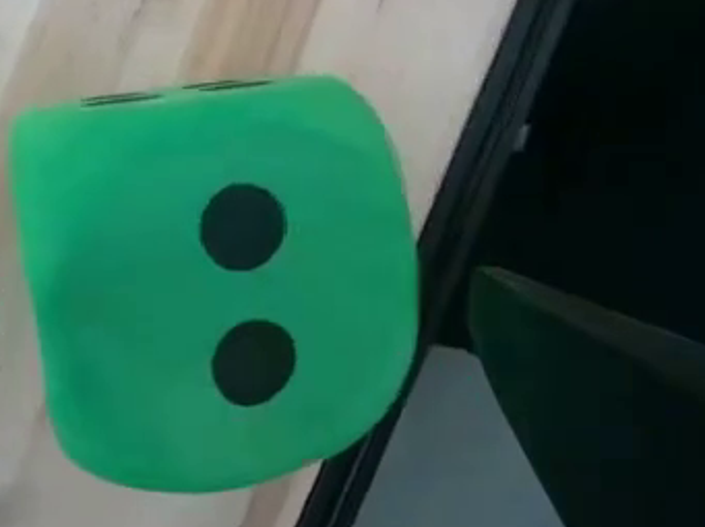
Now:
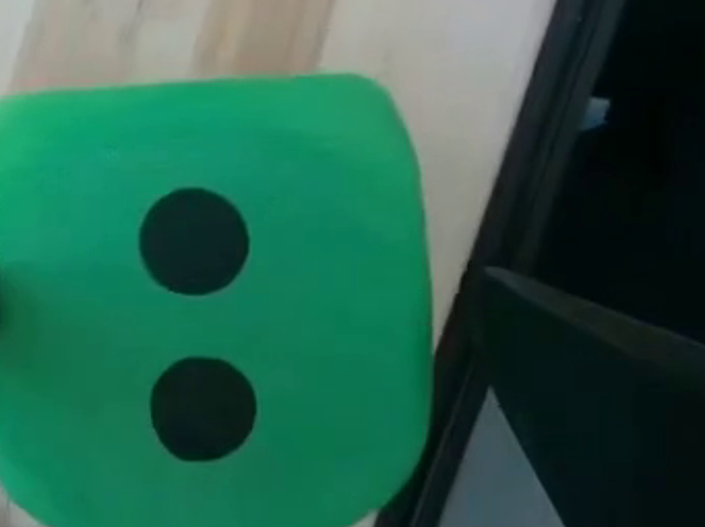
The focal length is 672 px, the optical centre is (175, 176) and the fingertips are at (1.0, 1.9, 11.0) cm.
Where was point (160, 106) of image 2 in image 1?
[205, 113]
